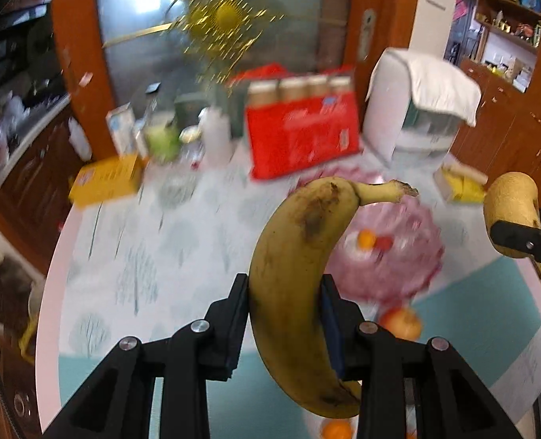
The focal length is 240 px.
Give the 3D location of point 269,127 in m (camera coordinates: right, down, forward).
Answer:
(-0.002, -0.175, 0.439)

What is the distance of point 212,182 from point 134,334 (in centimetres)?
34.5

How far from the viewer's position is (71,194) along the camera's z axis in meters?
0.433

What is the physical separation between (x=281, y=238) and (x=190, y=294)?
0.296 m

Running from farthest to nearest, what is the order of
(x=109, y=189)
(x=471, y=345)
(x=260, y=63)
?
(x=260, y=63), (x=109, y=189), (x=471, y=345)

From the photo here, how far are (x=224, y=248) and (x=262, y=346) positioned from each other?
315mm

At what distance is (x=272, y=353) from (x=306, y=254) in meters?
0.048

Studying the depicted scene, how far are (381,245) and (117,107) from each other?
68.7cm

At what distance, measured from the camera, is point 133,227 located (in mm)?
431

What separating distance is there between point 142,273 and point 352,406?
1.250 ft

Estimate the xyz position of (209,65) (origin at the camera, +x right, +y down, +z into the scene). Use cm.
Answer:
(-15.4, -37.5, 49.6)

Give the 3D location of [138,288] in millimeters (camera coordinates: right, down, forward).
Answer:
(-221, 114, 350)

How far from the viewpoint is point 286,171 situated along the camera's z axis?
0.498 m

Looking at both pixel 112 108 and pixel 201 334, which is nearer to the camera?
pixel 201 334

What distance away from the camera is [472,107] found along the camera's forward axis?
1.380 feet

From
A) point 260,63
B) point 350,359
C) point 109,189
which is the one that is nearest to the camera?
point 350,359

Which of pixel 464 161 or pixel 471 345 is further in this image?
pixel 464 161

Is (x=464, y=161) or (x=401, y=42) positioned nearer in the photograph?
(x=401, y=42)

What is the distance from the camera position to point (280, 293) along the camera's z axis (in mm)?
100

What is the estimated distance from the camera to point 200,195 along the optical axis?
49.1cm

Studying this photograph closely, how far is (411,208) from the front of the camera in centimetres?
40.7

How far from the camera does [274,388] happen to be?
266mm

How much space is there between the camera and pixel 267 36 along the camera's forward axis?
18.19 inches
